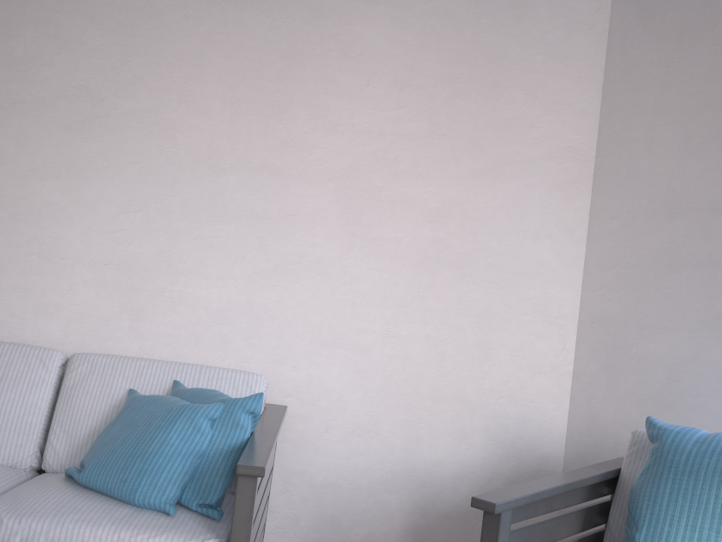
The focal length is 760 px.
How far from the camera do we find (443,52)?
2786 mm

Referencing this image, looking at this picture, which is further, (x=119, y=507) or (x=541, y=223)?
(x=541, y=223)

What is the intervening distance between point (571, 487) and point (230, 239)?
141 cm

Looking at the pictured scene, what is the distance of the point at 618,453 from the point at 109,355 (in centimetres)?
173

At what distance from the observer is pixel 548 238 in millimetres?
2761

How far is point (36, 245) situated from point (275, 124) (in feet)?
3.11

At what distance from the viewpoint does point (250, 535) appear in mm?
1869

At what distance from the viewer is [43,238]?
8.84ft

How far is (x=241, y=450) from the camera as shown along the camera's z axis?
2.13 m

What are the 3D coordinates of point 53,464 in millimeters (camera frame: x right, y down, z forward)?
(-948, 598, 2344)

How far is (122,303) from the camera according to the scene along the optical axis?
8.83ft

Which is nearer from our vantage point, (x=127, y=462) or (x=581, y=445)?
(x=127, y=462)

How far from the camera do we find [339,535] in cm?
267

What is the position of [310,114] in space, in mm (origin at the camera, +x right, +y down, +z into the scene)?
(-183, -563, 2755)

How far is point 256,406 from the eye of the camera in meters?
2.17

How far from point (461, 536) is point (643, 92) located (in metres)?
1.68

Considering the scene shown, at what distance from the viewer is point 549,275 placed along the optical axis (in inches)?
108

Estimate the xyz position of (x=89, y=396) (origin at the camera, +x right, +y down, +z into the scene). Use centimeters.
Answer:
(-86, 40, 242)

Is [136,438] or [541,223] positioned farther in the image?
[541,223]

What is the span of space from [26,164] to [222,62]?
787mm

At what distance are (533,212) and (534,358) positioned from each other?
0.52 m
